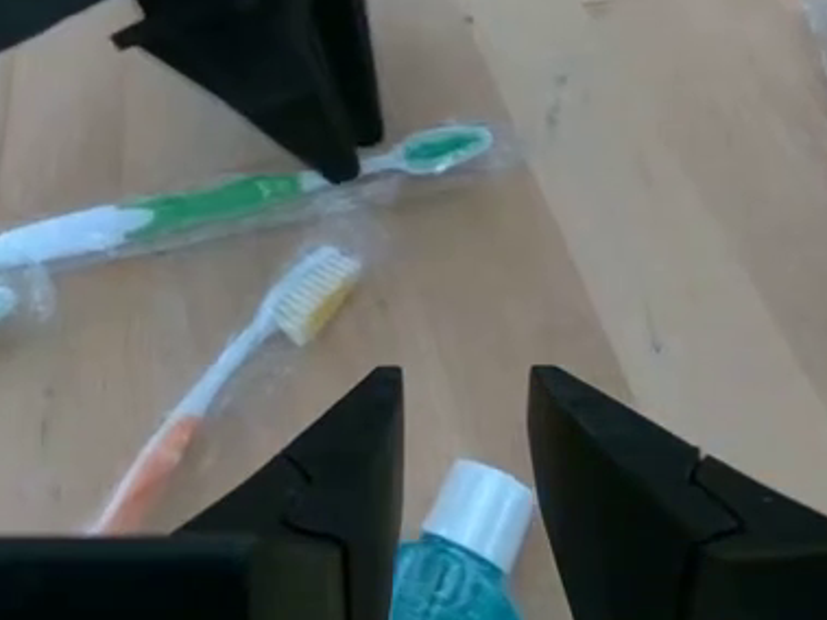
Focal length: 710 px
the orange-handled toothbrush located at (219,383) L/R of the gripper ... Left.
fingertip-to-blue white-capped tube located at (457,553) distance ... 64 millimetres.
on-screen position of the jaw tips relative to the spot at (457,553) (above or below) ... Above.
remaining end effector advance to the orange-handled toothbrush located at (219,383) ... 83 millimetres.
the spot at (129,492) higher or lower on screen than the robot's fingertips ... Lower.
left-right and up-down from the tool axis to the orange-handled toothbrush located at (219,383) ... 62 millimetres to the left and 46 millimetres down.
